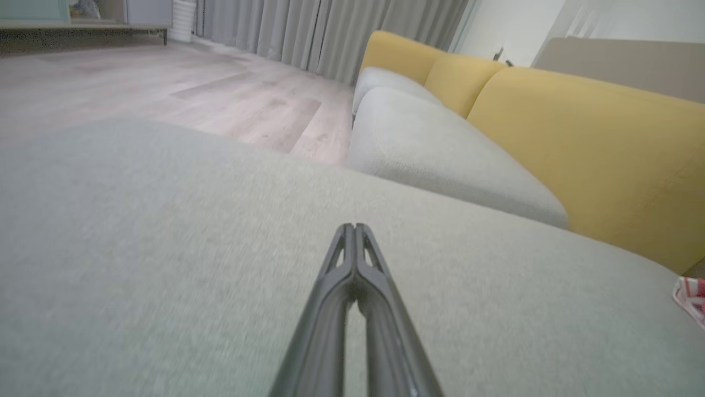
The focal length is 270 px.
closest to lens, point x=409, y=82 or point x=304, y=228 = point x=304, y=228
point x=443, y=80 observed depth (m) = 2.040
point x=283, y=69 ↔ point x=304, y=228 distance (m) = 3.164
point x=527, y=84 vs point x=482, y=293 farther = point x=527, y=84
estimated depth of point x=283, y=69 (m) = 2.910
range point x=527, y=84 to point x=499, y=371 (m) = 1.287
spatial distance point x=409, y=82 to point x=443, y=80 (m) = 0.254
